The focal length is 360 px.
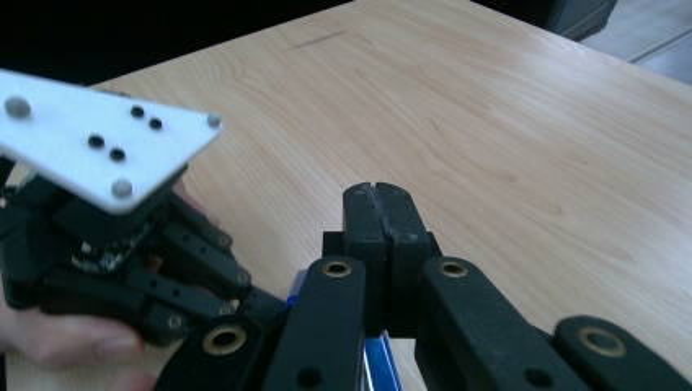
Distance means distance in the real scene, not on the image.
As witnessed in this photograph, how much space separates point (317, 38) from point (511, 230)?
342 millimetres

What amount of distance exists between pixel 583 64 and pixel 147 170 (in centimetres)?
45.6

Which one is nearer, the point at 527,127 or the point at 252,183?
the point at 252,183

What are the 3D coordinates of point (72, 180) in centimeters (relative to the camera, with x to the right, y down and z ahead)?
(-7.8, -0.4, 10.1)

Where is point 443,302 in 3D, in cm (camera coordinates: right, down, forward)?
(1.7, 1.9, 6.2)

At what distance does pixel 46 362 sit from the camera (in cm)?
13.9

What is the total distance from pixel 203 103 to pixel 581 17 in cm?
184.1

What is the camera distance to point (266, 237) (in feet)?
0.84

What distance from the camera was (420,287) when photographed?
7.3 centimetres

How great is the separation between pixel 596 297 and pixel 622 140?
17.0 centimetres

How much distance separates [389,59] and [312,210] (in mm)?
237

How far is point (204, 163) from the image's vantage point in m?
0.31

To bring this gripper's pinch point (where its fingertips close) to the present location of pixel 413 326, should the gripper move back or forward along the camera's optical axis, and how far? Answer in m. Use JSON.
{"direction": "back", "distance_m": 0.034}

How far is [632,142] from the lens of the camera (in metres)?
0.31

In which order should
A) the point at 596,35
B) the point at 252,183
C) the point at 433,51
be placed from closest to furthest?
the point at 252,183, the point at 433,51, the point at 596,35

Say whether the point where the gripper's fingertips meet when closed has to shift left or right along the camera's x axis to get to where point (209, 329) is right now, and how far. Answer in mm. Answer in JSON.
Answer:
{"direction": "left", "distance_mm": 31}

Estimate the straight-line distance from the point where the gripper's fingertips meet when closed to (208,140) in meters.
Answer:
0.07

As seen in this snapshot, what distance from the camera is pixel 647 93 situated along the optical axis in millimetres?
355

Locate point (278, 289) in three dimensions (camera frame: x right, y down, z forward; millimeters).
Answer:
(-43, 61, 229)

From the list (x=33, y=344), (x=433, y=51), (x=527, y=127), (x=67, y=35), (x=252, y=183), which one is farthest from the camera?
(x=67, y=35)

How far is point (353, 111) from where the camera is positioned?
35.1 cm

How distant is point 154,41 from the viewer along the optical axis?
60.1 cm

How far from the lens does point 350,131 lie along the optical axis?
1.086 ft

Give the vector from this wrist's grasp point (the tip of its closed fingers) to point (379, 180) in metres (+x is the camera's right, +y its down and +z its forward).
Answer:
(0.019, -0.019, 0.178)

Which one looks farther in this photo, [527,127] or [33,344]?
[527,127]

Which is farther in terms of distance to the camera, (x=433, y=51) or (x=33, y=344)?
(x=433, y=51)

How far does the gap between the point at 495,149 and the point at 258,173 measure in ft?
0.67
